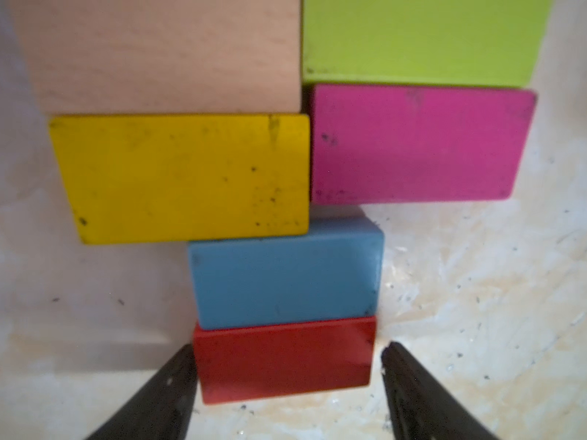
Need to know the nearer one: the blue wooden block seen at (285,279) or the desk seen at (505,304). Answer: The blue wooden block.
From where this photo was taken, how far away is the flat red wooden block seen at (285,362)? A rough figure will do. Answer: 8 cm.
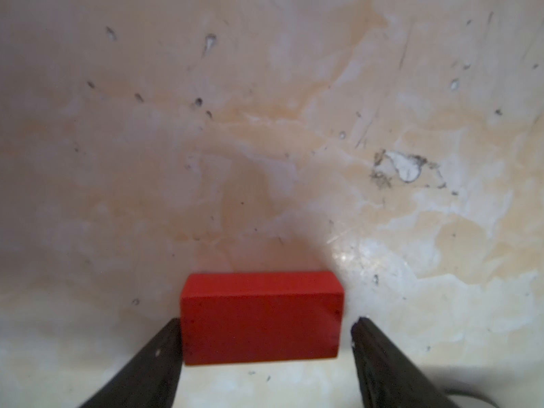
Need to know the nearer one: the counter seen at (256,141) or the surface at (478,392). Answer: The counter seen at (256,141).
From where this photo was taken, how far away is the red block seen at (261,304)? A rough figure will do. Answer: 8 cm.
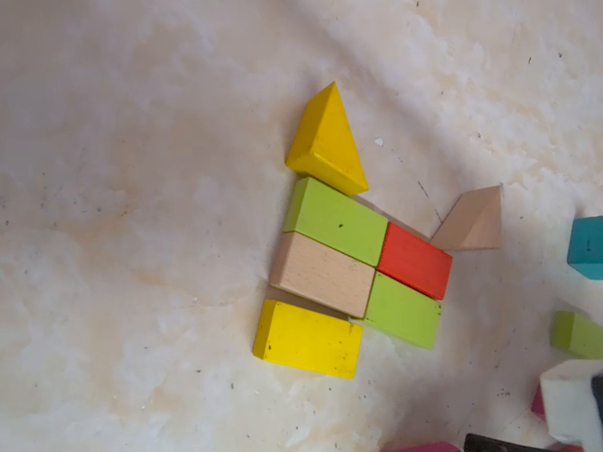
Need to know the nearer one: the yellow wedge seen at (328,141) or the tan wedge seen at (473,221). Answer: The yellow wedge.
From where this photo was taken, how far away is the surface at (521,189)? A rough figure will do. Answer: 34 cm.
